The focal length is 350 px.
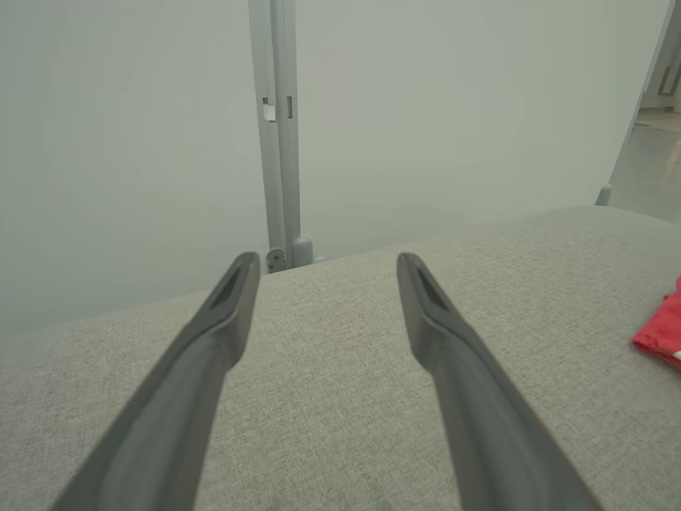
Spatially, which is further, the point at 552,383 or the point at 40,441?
the point at 552,383

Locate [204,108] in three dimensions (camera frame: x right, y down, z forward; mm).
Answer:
(-200, -218, 492)

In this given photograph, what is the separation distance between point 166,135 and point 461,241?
0.43 m

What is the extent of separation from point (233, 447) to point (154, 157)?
1.483ft

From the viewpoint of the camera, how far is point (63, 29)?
0.38 m

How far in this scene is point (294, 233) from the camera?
26.38 inches

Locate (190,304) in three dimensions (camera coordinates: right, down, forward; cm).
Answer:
(-13.5, 4.4, 30.8)

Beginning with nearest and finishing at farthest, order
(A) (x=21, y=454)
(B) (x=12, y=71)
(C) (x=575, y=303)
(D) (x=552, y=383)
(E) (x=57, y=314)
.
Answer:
(A) (x=21, y=454), (D) (x=552, y=383), (C) (x=575, y=303), (B) (x=12, y=71), (E) (x=57, y=314)

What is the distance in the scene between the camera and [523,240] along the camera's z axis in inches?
16.48

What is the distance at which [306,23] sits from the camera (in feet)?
1.68

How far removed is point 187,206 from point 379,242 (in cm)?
41.0

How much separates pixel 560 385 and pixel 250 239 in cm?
50.9

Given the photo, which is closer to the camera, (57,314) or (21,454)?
(21,454)

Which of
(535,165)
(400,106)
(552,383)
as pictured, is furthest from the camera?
(535,165)

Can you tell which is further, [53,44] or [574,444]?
[53,44]

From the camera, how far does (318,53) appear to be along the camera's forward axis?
53.9cm

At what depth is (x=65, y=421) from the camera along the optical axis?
189mm

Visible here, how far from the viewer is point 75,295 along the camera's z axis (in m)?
0.53

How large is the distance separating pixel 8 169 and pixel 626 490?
668 millimetres

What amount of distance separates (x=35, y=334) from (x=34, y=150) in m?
0.30

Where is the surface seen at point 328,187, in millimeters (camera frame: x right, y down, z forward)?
(-22, -132, 658)

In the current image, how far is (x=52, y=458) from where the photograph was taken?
17.0cm

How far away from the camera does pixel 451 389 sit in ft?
0.23
